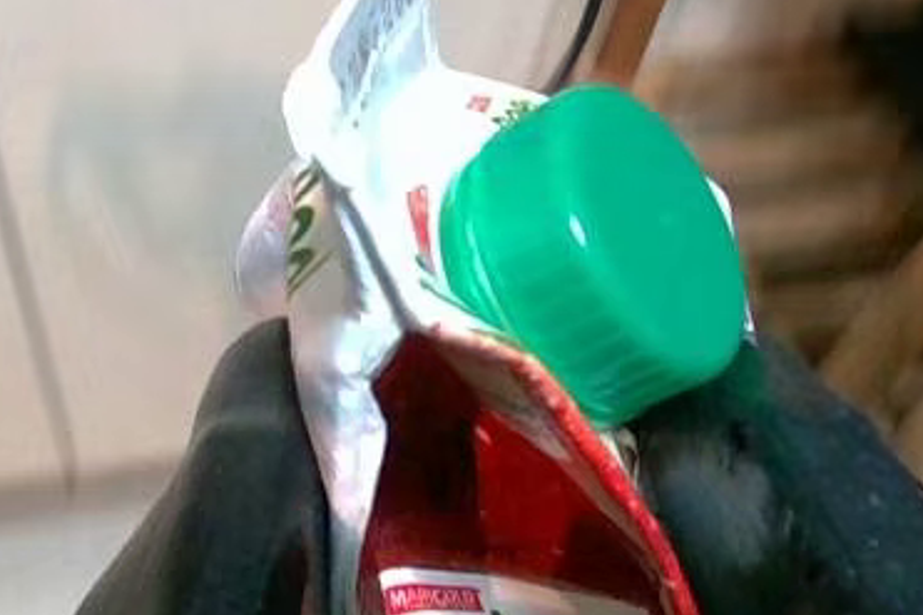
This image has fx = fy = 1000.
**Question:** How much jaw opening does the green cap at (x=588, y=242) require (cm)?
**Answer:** 2.5 cm.

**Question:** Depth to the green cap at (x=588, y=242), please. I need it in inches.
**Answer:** 2.7 in.

